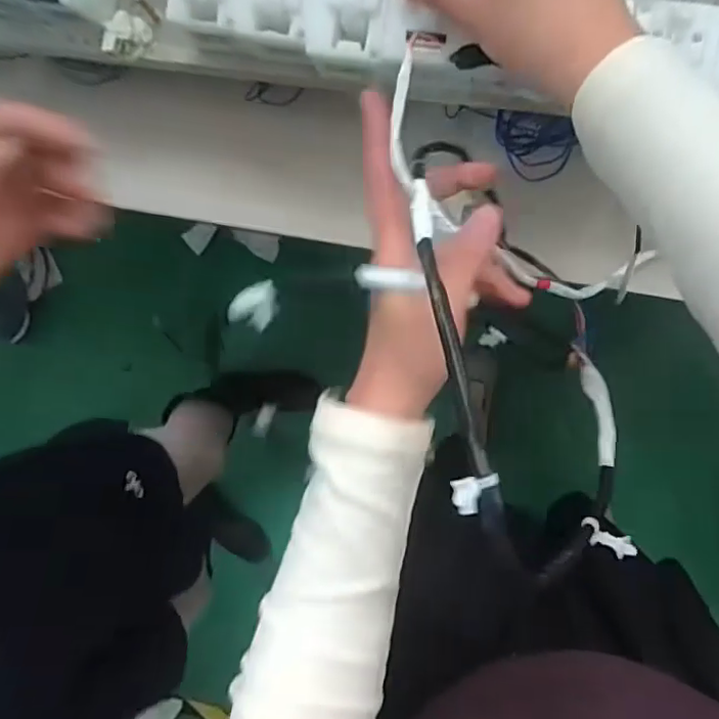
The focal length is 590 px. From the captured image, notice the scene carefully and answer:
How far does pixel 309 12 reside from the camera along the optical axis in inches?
13.91

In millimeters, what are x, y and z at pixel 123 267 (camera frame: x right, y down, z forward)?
(-632, -244, 1611)

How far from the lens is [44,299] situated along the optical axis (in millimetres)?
1582

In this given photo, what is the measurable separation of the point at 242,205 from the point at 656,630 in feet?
1.925

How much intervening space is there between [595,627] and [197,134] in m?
0.588

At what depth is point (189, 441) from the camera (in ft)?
2.895

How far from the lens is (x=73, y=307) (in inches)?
61.96

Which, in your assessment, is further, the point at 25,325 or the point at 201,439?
the point at 25,325

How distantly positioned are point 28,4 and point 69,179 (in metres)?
0.215

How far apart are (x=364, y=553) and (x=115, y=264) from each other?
57.98 inches

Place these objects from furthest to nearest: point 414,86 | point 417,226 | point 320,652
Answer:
point 414,86, point 320,652, point 417,226

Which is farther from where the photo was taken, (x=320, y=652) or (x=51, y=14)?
(x=51, y=14)

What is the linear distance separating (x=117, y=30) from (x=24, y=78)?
0.163 m

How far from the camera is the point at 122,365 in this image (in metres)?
1.572

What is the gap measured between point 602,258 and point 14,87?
52.0 cm

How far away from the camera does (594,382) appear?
36.6 centimetres

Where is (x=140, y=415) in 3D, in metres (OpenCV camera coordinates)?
(-0.580, 0.152, 1.585)

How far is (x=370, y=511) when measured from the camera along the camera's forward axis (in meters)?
0.326

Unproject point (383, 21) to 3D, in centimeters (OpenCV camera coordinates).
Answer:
(1.4, -19.5, 34.5)

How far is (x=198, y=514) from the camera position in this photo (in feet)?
3.191

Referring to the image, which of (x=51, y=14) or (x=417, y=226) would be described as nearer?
(x=417, y=226)

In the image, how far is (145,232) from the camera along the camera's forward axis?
162.6 cm

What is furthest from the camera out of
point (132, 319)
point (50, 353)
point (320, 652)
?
point (132, 319)
